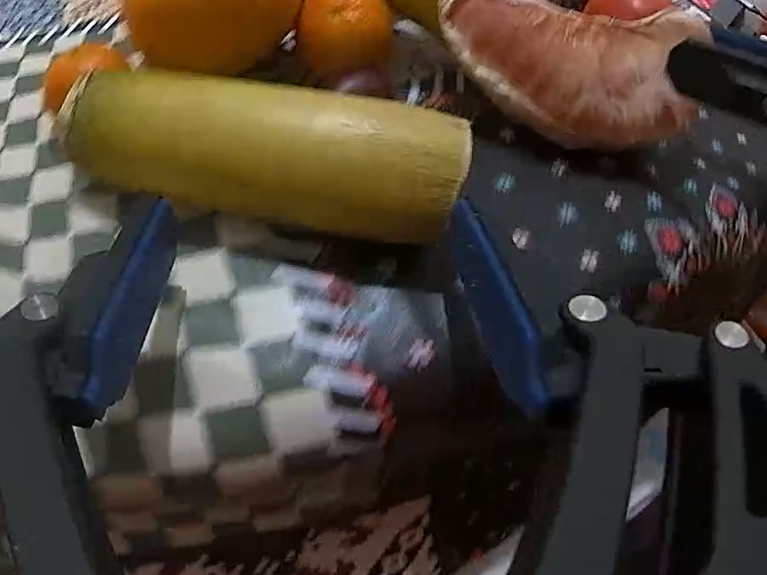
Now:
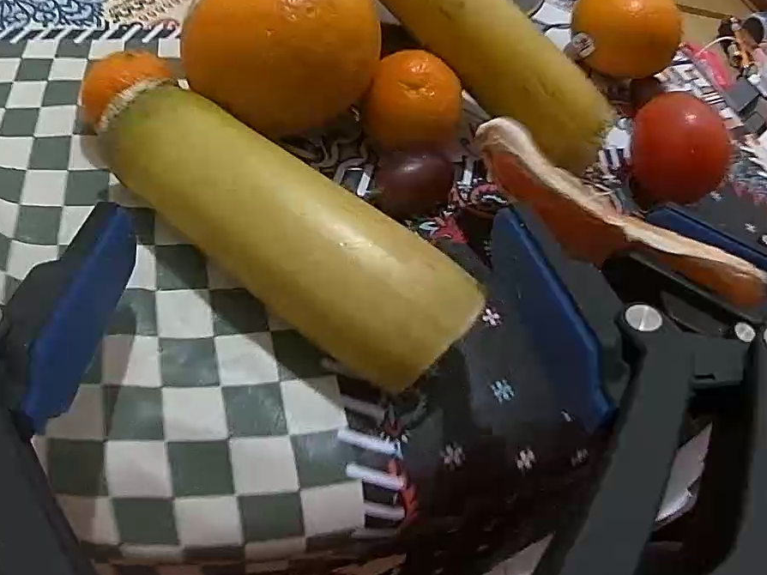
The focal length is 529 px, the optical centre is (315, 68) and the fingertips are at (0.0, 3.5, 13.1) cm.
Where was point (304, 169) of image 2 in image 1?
[260, 87]
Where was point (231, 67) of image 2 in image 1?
[162, 21]
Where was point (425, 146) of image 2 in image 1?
[360, 67]
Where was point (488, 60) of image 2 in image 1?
out of view
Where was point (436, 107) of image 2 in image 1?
[360, 26]
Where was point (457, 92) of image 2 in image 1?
[384, 13]
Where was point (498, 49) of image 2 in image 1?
out of view
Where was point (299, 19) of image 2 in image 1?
out of view
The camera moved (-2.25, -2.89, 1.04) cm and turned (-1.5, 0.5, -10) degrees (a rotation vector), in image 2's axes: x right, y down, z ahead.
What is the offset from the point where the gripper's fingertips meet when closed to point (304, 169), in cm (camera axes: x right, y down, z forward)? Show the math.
In image 1: (260, 87)
Lens distortion: small
With the camera's turn undone = (260, 87) rotated by (1.5, -0.5, 10) degrees = (254, 63)
Parallax in y = 63 - 169 = -106 px
Pixels from centre = 63 - 68 = -5 px
Depth = (focal length × move down - pixels from centre × move ahead) / parallax = (529 × (-2.89) - (-5) × 1.04) / (-106) = (-1528.81 - (-5.2)) / (-106) = -1523.61 / (-106) = 14.4 cm
Right of the camera = (x - centre x) × depth / focal length = (304 - 315) × 14.4 / 529 = -0.3 cm
Down from the camera = (y - centre y) × depth / focal length = (169 - 68) × 14.4 / 529 = 2.7 cm
Offset = (right, down, depth) - fingertips = (-0.3, 2.7, 14.4) - (0.0, 3.5, 13.1) = (-0.3, -0.8, 1.3) cm
Is that point where the fingertips would close? maybe
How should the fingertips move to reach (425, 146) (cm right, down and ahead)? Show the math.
In image 1: (360, 67)
Lens distortion: small
With the camera's turn undone = (360, 67) rotated by (1.5, -0.5, 10) degrees = (356, 61)
Parallax in y = 61 - 146 = -85 px
Pixels from centre = 61 - 68 = -7 px
Depth = (focal length × move down - pixels from centre × move ahead) / parallax = (529 × (-2.89) - (-7) × 1.04) / (-85) = (-1528.81 - (-7.28)) / (-85) = -1521.53 / (-85) = 17.9 cm
Right of the camera = (x - centre x) × depth / focal length = (425 - 315) × 17.9 / 529 = 3.7 cm
Down from the camera = (y - centre y) × depth / focal length = (146 - 68) × 17.9 / 529 = 2.6 cm
Offset = (right, down, depth) - fingertips = (3.7, 2.6, 17.9) - (0.0, 3.5, 13.1) = (3.7, -0.9, 4.8) cm
Is that point where the fingertips would close? no
